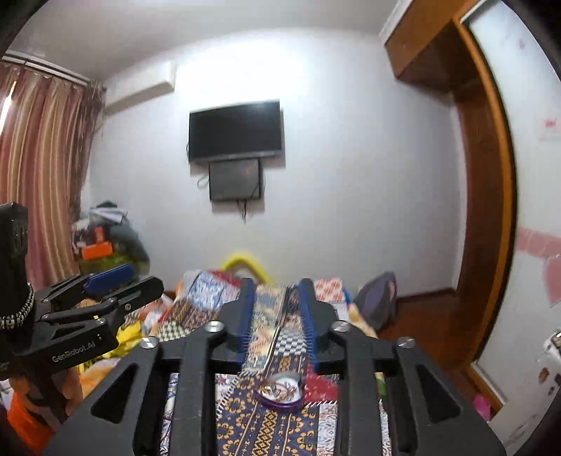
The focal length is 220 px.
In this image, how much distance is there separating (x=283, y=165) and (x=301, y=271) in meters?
0.824

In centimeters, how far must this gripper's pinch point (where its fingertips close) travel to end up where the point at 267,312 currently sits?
73.2

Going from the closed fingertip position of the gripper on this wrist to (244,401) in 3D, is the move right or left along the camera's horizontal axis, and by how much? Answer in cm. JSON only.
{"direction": "left", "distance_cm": 5.7}

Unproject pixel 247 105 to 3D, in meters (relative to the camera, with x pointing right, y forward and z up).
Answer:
(-0.195, 1.442, 0.970)

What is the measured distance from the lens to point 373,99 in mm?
1415

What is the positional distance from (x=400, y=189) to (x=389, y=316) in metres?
1.006

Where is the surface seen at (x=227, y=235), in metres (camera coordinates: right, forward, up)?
(-0.359, 1.676, -0.021)

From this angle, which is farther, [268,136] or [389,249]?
[389,249]

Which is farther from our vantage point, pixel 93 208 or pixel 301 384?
pixel 93 208

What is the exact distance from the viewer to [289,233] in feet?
5.373

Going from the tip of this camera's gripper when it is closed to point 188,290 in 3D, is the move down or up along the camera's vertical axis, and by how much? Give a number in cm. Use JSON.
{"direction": "down", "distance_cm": 20.4}

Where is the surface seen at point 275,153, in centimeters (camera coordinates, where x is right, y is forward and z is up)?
(1.5, 148.9, 57.0)

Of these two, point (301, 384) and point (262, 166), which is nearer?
point (301, 384)

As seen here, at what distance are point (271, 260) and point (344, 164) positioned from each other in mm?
927

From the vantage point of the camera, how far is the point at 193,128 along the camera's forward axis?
1492 millimetres

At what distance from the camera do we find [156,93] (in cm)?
151.1

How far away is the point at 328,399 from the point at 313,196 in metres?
1.410

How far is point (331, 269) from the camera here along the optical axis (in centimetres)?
165.6

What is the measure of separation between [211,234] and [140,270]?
34.33 inches

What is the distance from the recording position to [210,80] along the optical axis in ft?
4.878

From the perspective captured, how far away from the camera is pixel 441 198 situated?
4.892ft

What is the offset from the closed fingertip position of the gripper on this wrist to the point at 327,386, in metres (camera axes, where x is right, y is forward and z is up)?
(0.111, 0.225, -0.279)

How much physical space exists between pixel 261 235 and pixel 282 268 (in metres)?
0.301

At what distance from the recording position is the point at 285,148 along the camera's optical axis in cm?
154.4

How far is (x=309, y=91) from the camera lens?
1453 mm
